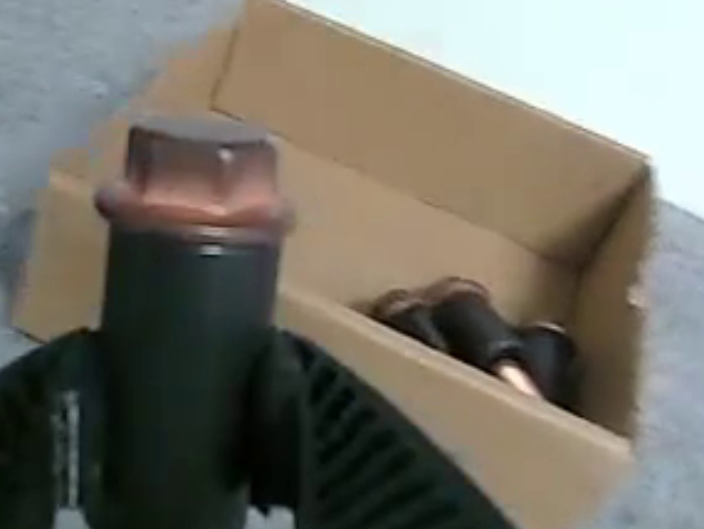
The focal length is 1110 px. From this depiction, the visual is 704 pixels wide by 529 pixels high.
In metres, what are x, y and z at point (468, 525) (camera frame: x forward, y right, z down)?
(0.097, 0.009, 0.021)

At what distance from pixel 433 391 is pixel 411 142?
0.490 ft

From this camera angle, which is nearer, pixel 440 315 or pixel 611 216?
pixel 440 315

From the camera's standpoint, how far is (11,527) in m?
0.091

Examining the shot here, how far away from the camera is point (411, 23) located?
47.8 centimetres

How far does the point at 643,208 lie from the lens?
0.359 m

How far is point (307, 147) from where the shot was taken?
1.326ft

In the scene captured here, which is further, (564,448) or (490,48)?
(490,48)

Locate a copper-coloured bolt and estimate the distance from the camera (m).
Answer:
[201,176], 0.111 m

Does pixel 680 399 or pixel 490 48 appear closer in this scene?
pixel 680 399

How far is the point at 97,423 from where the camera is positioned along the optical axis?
0.113 metres

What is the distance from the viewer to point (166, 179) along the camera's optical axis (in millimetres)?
111

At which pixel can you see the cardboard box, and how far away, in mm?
(406, 112), 387 mm

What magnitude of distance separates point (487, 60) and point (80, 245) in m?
0.254

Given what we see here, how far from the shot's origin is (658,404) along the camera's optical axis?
0.363 meters

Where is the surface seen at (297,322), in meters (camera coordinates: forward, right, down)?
(0.260, -0.013, 0.013)

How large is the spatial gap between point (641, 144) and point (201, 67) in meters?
0.197

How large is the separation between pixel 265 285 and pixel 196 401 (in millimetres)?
14

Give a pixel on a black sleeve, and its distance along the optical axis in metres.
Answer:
[171, 374], 0.111 metres

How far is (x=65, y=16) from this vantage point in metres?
0.426
